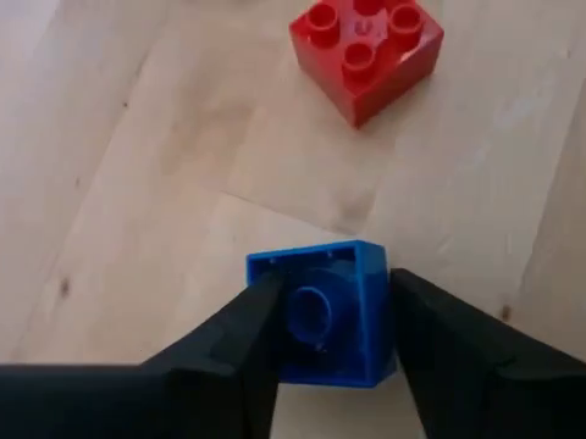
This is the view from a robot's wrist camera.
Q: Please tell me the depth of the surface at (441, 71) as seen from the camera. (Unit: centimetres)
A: 10.6 centimetres
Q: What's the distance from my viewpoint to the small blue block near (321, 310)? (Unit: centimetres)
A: 9.0 centimetres
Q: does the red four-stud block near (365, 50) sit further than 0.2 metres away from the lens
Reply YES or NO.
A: NO
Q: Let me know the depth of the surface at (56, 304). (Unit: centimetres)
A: 11.5 centimetres
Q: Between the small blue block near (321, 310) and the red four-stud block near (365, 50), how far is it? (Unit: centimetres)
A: 6.2 centimetres
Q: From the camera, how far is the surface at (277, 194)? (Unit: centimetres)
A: 10.9 centimetres
